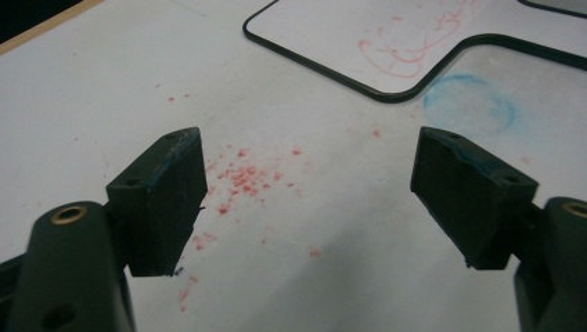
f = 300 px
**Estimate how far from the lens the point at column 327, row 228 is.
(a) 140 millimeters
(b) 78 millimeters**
a

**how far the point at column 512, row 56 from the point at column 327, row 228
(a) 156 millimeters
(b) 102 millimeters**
a

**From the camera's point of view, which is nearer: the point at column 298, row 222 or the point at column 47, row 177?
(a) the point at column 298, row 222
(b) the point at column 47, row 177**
a

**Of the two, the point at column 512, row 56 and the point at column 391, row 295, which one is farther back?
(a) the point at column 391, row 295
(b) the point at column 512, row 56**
b

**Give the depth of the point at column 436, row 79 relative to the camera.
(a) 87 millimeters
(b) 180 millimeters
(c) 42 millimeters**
b

